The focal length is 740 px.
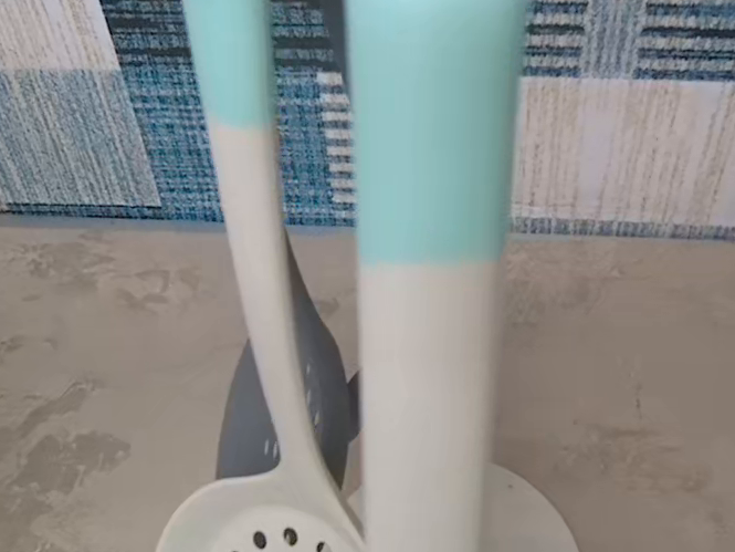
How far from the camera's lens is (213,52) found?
11.9 cm

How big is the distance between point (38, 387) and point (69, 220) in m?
0.165

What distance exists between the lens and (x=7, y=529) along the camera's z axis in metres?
0.425

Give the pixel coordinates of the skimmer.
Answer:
(437,343)

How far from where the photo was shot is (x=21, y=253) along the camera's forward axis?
1.913 ft

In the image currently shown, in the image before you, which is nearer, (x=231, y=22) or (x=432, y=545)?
(x=432, y=545)

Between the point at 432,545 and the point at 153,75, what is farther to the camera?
the point at 153,75

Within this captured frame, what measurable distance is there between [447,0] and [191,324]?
477 millimetres

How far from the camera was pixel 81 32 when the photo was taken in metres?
0.537

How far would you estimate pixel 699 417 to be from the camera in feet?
1.424

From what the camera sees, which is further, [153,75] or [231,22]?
[153,75]

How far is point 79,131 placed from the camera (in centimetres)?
59.0

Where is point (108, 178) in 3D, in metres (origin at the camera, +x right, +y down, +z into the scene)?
(-0.204, -0.071, 0.615)

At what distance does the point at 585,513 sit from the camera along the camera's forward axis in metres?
0.399

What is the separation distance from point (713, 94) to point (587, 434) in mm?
233

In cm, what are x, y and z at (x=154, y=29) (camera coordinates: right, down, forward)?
(-14.3, -15.5, 52.7)

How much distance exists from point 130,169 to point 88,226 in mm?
52

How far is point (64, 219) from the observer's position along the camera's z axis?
0.617 m
